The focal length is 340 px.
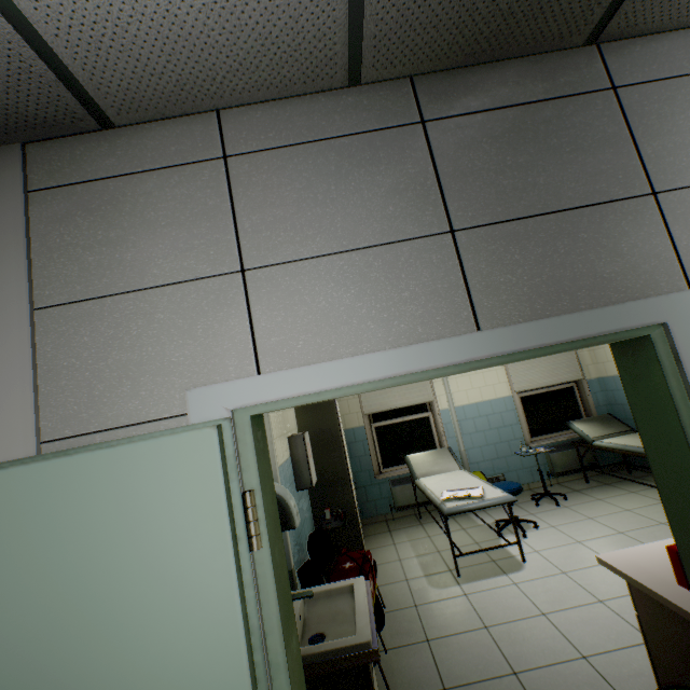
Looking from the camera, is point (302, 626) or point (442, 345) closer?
point (442, 345)

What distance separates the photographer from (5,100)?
1.20m

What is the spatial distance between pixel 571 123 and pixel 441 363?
1149 mm

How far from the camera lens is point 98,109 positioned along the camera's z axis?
4.31 ft

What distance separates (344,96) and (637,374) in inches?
63.5

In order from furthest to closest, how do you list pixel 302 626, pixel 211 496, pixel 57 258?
pixel 302 626 → pixel 57 258 → pixel 211 496

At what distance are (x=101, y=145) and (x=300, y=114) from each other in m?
0.81

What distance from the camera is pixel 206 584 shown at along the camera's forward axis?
40.1 inches

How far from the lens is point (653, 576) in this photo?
177 cm

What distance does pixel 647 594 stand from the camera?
71.6 inches

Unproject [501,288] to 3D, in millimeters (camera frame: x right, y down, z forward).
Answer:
(587, -212, 1290)

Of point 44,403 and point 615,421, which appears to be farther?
point 615,421

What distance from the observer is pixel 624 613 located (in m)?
2.72

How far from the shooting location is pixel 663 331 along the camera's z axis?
1252 millimetres

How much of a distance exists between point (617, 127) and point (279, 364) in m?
1.65

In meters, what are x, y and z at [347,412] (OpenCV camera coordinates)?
(0.05, 1.20, 6.13)

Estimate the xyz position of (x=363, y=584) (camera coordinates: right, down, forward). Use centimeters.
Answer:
(11, 141, 203)

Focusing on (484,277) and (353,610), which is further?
(353,610)

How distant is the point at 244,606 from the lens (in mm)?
1047

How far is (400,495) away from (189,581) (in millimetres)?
5274

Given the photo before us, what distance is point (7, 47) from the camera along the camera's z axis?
41.5 inches

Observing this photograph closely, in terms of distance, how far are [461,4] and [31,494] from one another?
2102 mm

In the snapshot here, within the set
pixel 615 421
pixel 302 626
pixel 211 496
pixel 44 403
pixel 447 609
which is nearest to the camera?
pixel 211 496
